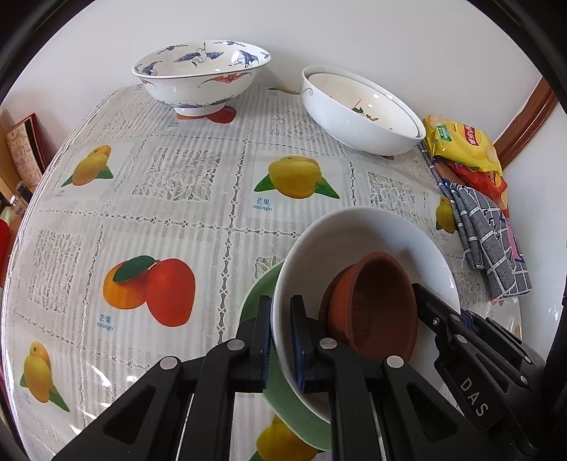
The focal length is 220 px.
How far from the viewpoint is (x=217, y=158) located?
0.685ft

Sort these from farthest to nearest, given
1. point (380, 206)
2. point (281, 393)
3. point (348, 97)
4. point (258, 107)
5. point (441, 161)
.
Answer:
point (441, 161)
point (348, 97)
point (258, 107)
point (380, 206)
point (281, 393)

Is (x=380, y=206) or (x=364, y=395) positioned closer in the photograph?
(x=364, y=395)

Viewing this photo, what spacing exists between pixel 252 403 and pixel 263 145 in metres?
0.251

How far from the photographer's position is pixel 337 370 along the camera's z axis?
6.3cm

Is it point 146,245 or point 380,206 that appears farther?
point 380,206

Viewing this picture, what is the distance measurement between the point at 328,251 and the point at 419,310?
74 millimetres

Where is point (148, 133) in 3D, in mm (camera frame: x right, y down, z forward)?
(-164, -142, 209)

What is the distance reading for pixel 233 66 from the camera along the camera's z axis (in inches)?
9.55

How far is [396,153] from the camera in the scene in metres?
0.243

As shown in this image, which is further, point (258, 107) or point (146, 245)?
point (258, 107)

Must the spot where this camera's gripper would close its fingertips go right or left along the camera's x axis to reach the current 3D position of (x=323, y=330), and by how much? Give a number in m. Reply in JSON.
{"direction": "right", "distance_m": 0.019}

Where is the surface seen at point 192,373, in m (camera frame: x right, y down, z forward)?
(-0.031, 0.045, 0.064)

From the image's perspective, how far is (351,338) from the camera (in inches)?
3.25

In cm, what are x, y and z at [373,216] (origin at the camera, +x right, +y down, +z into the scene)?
(5.6, -1.8, 12.2)

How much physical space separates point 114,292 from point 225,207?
122 mm

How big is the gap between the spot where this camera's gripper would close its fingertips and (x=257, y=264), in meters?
0.050

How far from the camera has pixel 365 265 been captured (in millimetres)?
105

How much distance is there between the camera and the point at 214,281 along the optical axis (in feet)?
0.523

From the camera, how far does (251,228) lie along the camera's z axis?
7.24 inches

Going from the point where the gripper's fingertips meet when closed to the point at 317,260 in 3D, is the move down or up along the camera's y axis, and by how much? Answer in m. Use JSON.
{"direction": "up", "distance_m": 0.028}

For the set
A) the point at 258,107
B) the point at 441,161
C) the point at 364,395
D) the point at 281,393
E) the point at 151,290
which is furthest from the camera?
the point at 441,161

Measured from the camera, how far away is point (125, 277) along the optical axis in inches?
5.63

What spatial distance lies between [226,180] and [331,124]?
13.9 cm

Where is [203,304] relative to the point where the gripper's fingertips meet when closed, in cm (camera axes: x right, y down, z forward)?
(-5.6, 0.7, 2.0)

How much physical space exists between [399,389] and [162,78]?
279 mm

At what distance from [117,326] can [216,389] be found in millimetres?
131
